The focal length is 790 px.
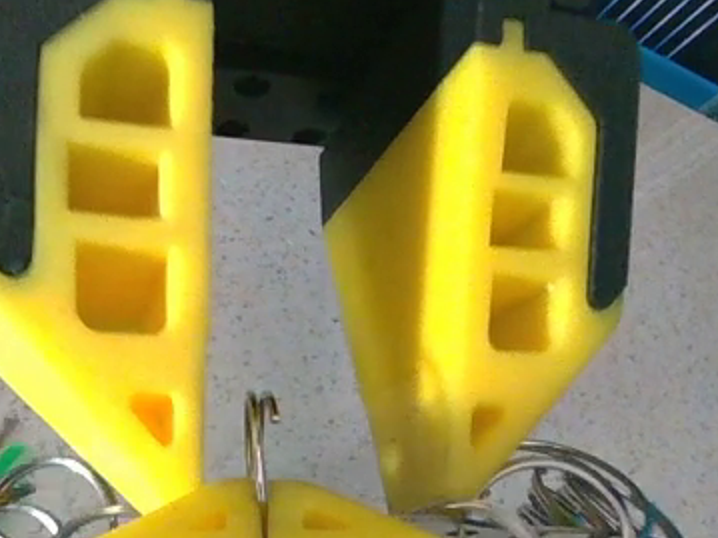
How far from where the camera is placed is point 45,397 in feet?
0.29

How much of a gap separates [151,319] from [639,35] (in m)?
0.81

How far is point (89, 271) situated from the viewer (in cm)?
8.8

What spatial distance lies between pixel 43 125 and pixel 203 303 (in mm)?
27

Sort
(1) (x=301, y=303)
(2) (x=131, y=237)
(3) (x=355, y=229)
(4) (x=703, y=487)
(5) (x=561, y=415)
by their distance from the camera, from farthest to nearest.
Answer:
(4) (x=703, y=487)
(5) (x=561, y=415)
(1) (x=301, y=303)
(3) (x=355, y=229)
(2) (x=131, y=237)

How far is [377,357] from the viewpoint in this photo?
0.412 feet

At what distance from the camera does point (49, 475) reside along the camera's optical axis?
1.016ft

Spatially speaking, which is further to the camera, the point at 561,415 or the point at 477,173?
the point at 561,415

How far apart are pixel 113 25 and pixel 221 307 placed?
12.26 inches

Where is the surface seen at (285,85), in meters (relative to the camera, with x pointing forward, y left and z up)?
(0.140, 0.014, 0.033)

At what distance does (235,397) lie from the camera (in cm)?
37.3

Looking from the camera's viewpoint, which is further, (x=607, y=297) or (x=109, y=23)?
(x=607, y=297)

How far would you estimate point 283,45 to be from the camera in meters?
0.13

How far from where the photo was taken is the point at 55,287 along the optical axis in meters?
0.08

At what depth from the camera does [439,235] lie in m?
0.11

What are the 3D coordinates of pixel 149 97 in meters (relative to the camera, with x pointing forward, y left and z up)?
(0.094, 0.026, 0.021)

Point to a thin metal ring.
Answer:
[257, 433]
